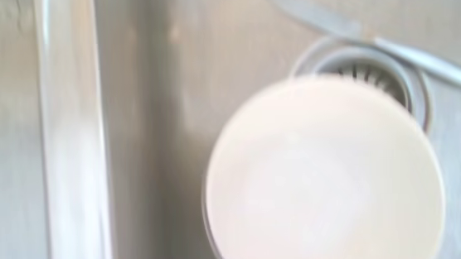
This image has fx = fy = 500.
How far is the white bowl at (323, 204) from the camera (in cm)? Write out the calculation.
Actual span ≈ 15.3 cm
Edge pixels: (204, 203), (444, 203)
Span in the image = 444 − 204 = 240 px
Distance from the camera = focal length × actual span ÷ span in the image = 500 × 15.3 ÷ 240 = 31.9 cm
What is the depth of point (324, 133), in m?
0.343
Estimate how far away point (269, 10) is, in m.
0.435
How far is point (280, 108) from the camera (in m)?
0.332
